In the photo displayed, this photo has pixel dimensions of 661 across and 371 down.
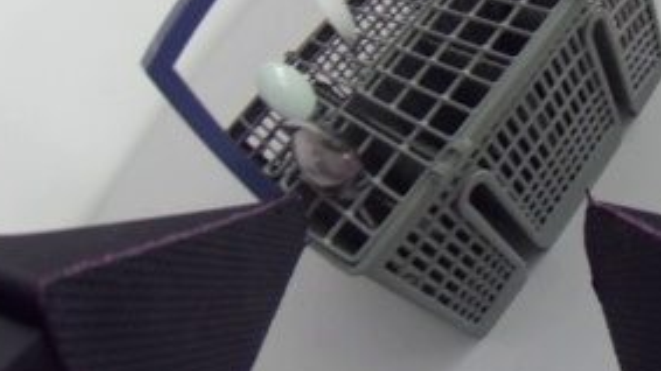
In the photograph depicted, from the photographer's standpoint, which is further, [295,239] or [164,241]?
[295,239]

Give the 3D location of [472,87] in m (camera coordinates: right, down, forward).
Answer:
(0.060, -0.041, 0.214)

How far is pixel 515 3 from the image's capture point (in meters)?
0.217

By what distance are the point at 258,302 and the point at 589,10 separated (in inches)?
7.92

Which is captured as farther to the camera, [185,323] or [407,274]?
[407,274]

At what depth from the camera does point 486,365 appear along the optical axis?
0.268 m

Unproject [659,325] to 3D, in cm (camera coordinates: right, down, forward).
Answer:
(4.7, 2.4, 6.7)

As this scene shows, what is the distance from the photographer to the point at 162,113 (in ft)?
2.244

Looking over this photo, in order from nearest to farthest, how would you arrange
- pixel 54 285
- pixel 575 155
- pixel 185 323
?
pixel 54 285 < pixel 185 323 < pixel 575 155

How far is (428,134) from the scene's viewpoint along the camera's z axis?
0.212 meters

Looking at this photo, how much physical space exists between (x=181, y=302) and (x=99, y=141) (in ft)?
2.114

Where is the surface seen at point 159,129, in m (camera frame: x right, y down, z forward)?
(-0.223, -0.063, 0.662)

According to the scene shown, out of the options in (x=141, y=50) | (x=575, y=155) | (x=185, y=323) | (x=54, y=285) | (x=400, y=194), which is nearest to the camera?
(x=54, y=285)

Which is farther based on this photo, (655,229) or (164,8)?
(164,8)

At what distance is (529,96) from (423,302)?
0.341 ft

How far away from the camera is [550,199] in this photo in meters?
0.258

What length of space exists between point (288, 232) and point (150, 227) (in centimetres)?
3.6

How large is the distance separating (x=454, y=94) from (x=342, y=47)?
0.087m

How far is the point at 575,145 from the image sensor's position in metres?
0.252

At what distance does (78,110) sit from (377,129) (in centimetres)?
52.2

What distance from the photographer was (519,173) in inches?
9.14

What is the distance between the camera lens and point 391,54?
0.250 metres

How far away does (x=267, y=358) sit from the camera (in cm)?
36.7
